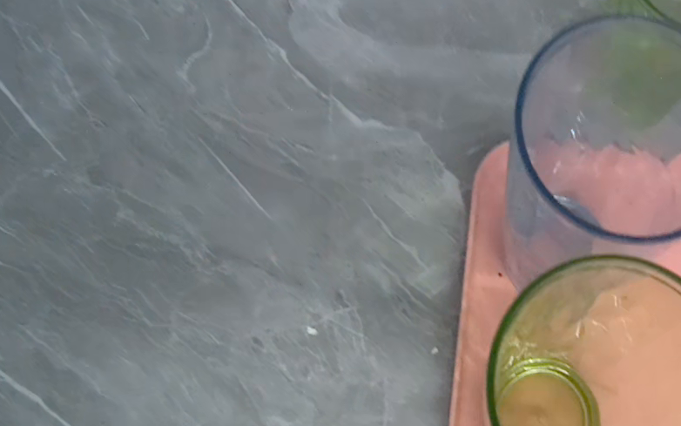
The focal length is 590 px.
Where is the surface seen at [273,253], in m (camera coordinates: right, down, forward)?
(-0.036, 0.024, 0.353)

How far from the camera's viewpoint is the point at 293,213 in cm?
36.0

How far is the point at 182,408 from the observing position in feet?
1.083

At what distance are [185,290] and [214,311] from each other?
2.0 cm

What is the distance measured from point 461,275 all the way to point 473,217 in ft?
0.107

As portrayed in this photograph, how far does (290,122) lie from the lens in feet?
1.250

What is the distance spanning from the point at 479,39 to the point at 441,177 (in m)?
0.093

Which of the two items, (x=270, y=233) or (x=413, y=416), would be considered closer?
(x=413, y=416)

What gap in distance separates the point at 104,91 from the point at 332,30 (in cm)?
14.3

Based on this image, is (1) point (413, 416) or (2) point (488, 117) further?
(2) point (488, 117)

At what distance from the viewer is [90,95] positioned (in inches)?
15.97

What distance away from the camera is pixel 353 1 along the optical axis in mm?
405

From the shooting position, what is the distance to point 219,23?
412mm

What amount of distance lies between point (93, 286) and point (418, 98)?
0.214 metres

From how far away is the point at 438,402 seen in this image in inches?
12.16

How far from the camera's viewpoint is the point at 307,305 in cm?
33.9

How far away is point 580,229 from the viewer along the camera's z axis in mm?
185

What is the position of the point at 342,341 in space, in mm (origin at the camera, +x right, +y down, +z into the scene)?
(2, 69, 329)

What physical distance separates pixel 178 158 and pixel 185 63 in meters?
0.061

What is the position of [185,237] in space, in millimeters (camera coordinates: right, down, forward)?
(-85, 16, 365)
